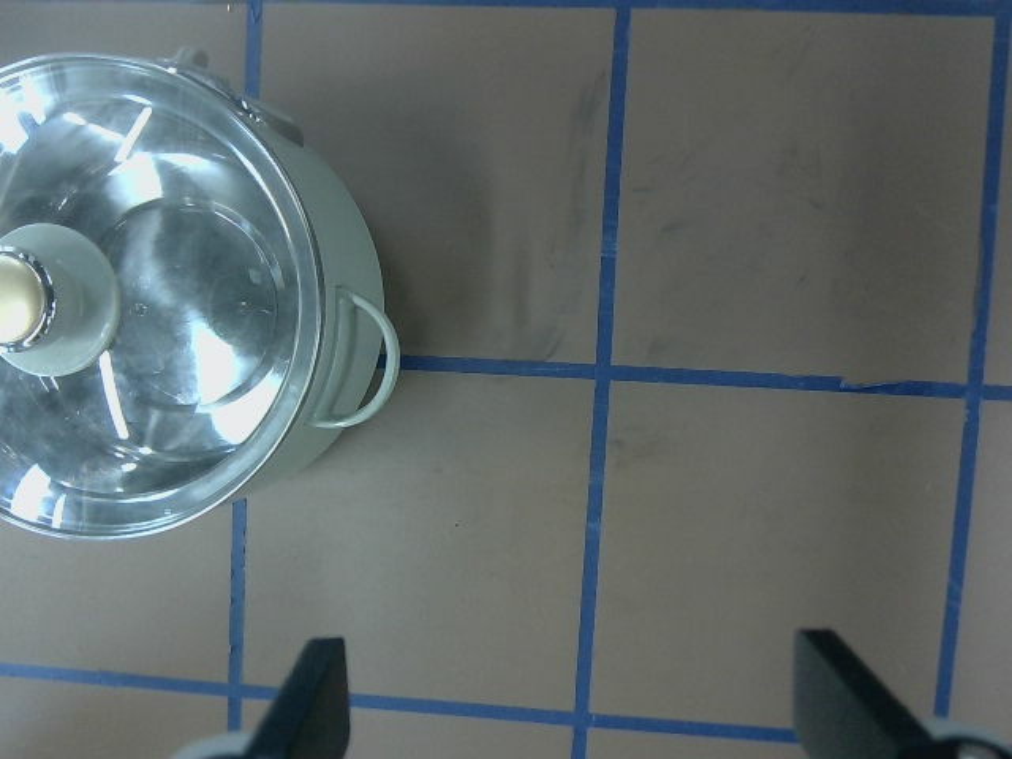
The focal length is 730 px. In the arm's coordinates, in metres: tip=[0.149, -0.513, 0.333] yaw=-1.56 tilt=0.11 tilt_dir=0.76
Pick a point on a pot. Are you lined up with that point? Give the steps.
Pot: at (340, 302)
Where the gripper would land: (566, 459)
Offset right in the image ≈ -0.109 m
Offset up in the image ≈ 0.095 m
Image right, in the arm's axes = (cos(yaw), sin(yaw)) = (cos(-1.56), sin(-1.56)) = (0.011, -1.000)
Image up, in the arm's axes = (-sin(yaw), cos(yaw)) = (1.000, 0.011)
Move = offset right × image right + offset up × image up = -0.109 × (0.011, -1.000) + 0.095 × (1.000, 0.011) = (0.094, 0.110) m
Goal = tip + move = (0.149, -0.513) + (0.094, 0.110) = (0.243, -0.403) m
Distance to move = √(0.094² + 0.110²) = 0.145 m
Lined up (within 0.02 m)? 0.145 ≥ 0.02, so no
